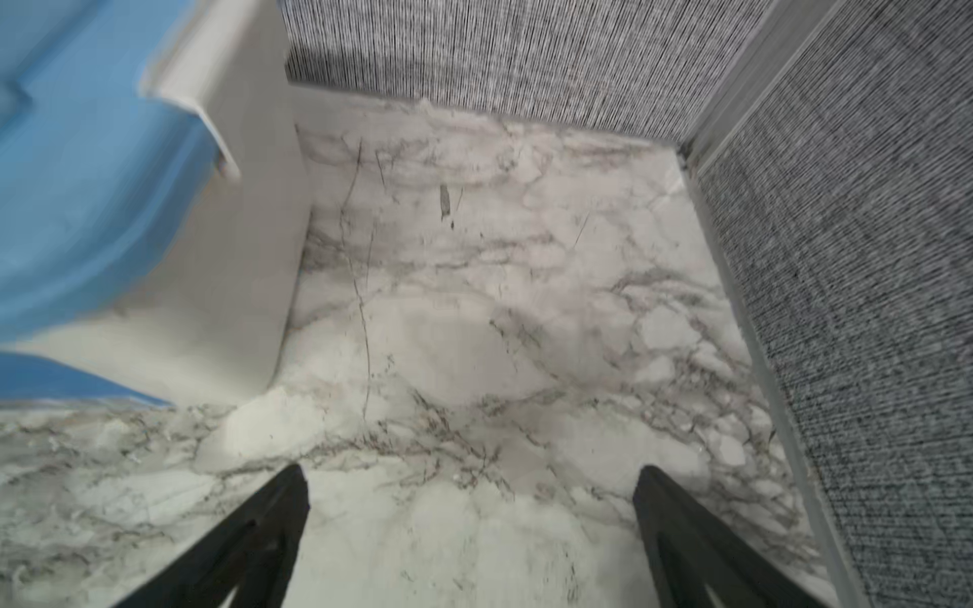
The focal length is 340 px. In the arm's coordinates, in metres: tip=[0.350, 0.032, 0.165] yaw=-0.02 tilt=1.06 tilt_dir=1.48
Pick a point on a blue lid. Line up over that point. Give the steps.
Blue lid: at (106, 157)
Where the gripper would land: (438, 512)
Gap right in the picture ≈ -0.105 m
Gap up in the picture ≈ 0.073 m
Picture right, in the arm's axes = (cos(yaw), sin(yaw)) = (cos(-0.02), sin(-0.02)) = (1.000, -0.020)
Picture up, in the arm's axes = (-sin(yaw), cos(yaw)) = (0.020, 1.000)
Move = gap right × picture right + gap up × picture up = -0.105 × (1.000, -0.020) + 0.073 × (0.020, 1.000) = (-0.104, 0.075) m
Goal = tip + move = (0.350, 0.032) + (-0.104, 0.075) = (0.246, 0.107) m
Length of the move = √((-0.104)² + 0.075²) = 0.128 m
Lined up already (within 0.02 m)? 0.128 ≥ 0.02, so no
